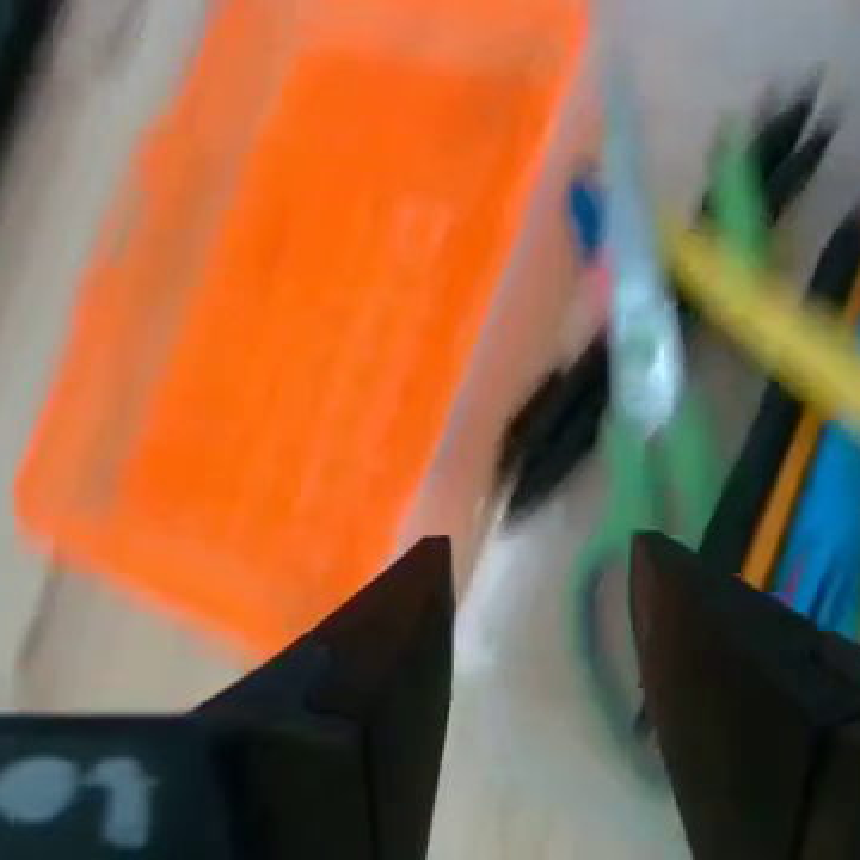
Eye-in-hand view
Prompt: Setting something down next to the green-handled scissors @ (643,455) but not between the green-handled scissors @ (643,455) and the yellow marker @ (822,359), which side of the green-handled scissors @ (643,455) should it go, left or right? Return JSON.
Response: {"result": "left"}

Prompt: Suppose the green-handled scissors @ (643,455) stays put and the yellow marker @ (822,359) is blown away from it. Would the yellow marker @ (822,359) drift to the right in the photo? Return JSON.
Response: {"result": "yes"}

